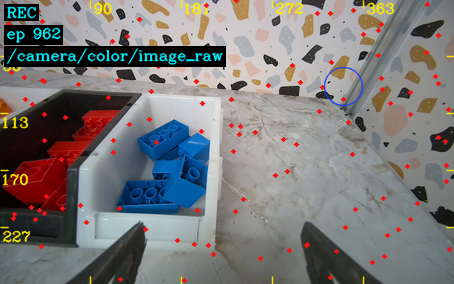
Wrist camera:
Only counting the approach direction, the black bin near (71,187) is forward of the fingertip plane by 4.6 cm.
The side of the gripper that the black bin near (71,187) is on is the left.
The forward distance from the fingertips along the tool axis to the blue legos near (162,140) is 13.8 cm.
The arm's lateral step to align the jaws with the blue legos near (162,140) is 8.3 cm to the left.
